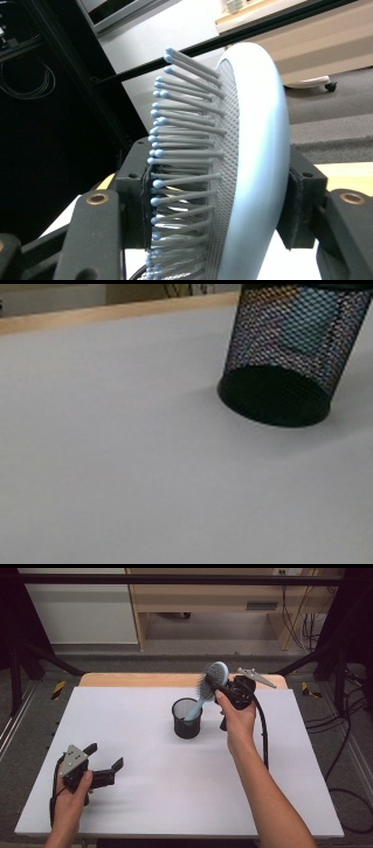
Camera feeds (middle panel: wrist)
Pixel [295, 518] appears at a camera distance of 24 cm.
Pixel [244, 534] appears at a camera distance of 22 cm.
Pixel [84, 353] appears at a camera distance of 37 cm.
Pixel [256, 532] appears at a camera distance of 22 cm.
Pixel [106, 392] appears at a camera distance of 32 cm.
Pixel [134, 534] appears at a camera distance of 21 cm.
